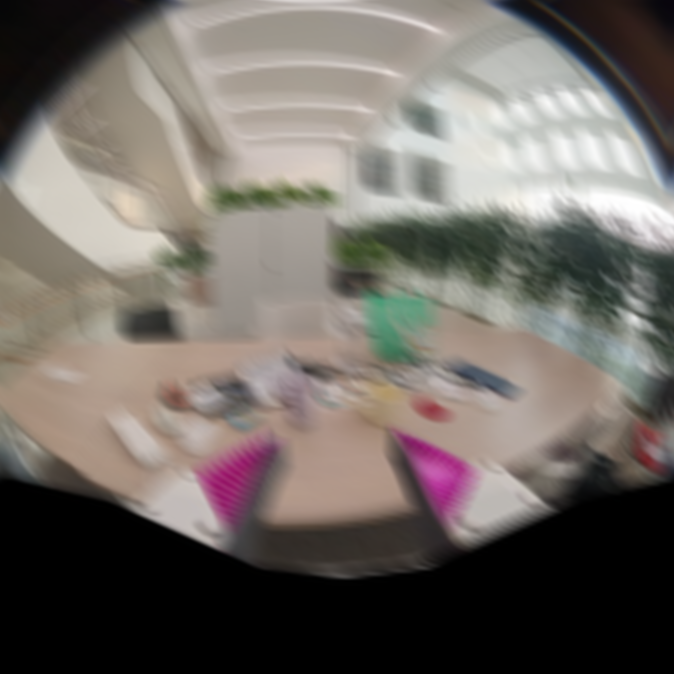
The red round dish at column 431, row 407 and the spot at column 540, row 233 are 2.77 m apart.
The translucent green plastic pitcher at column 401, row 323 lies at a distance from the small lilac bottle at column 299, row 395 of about 0.57 m.
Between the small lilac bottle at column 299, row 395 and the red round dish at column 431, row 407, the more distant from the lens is the red round dish.
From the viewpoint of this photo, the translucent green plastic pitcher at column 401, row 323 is 1.02 m away.
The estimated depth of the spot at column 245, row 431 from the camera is 0.60 m.
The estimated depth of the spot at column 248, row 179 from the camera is 6.76 m.
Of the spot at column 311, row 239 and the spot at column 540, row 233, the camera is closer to the spot at column 540, row 233.
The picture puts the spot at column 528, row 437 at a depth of 0.53 m.
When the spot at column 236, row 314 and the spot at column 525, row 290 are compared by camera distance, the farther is the spot at column 236, row 314.
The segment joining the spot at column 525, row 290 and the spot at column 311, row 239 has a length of 2.69 m.
